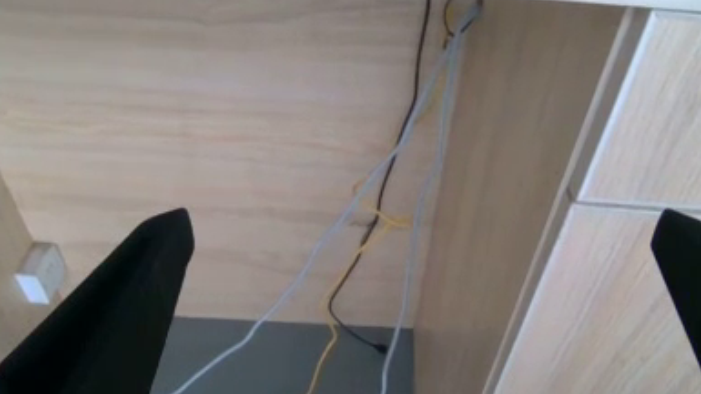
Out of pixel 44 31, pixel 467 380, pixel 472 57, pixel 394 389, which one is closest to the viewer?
pixel 467 380

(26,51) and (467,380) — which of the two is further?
(26,51)

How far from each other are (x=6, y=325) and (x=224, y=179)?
467mm

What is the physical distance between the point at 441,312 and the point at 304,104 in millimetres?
369

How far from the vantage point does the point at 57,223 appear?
1.129 metres

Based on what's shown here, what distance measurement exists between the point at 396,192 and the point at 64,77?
52.9 centimetres

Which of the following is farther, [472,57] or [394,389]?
[394,389]

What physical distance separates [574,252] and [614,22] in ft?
0.470

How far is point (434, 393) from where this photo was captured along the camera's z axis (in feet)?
2.954

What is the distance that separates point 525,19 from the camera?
0.540 metres

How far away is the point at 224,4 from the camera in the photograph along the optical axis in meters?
0.843

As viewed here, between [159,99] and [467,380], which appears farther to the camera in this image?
[159,99]

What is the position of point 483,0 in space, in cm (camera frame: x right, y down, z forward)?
(16.5, -23.8, 75.8)

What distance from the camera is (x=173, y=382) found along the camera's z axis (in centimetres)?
117.5

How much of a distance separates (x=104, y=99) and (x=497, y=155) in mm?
633

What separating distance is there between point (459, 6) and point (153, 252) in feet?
2.419

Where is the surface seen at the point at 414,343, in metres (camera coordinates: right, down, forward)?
(0.131, 0.299, 1.197)

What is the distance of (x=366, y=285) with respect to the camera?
117.8 centimetres

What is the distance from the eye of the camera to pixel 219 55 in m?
0.889

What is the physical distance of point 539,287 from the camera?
0.419 metres

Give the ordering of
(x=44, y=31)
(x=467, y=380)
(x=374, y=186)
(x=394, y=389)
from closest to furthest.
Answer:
(x=467, y=380) → (x=44, y=31) → (x=374, y=186) → (x=394, y=389)

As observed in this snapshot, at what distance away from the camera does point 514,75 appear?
0.557m

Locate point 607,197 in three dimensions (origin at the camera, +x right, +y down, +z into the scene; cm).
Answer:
(15.4, 0.1, 35.5)
